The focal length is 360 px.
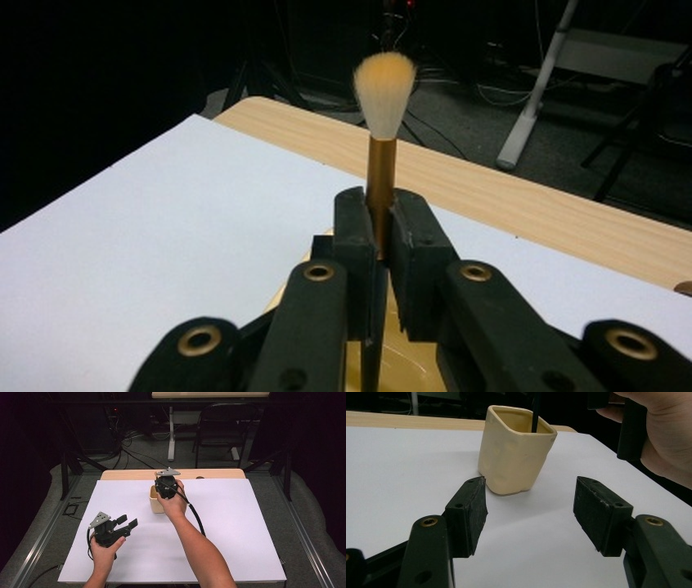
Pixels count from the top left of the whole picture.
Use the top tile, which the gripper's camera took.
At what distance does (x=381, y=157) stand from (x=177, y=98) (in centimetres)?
137.8

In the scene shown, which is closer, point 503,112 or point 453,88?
point 503,112

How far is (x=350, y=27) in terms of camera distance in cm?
141.6

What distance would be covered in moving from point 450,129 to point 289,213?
1.34m

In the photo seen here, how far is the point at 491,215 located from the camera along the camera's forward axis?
0.35 m

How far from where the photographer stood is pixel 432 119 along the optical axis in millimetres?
1592

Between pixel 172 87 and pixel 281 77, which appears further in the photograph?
pixel 281 77

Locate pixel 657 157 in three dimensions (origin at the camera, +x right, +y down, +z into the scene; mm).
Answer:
(1196, -144, 1352)

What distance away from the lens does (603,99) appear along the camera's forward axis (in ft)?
5.38

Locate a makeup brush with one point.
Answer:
(381,129)

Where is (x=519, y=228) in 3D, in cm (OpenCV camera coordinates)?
(16.6, 3.1, 33.7)

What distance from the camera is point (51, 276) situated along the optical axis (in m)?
0.29

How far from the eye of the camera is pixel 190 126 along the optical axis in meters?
0.44

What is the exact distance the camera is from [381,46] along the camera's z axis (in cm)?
165.2

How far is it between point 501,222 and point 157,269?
0.31 meters

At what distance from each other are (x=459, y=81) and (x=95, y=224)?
1.71 m

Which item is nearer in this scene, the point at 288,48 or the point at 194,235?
the point at 194,235

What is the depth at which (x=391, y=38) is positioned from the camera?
1.75 m
